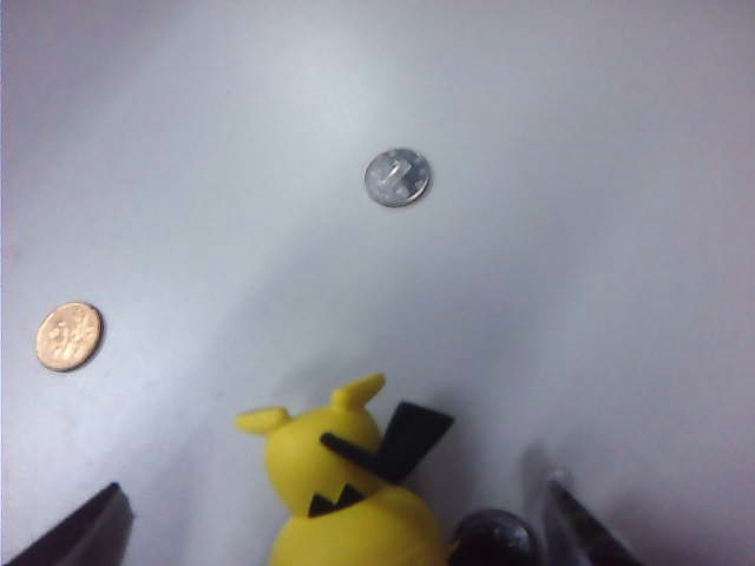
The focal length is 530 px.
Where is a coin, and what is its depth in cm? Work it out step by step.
Position in the image: (69, 333)
Edges: (52, 368), (85, 303)
Apparent span = √((85 − 52)² + (368 − 303)²) = 73 px
Physical span ≈ 2.0 cm
Distance from the camera = focal length × physical span ÷ apparent span = 530 × 2.0 ÷ 73 = 14.5 cm
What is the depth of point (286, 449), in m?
0.11
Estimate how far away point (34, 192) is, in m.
0.18
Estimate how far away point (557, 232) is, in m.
0.14
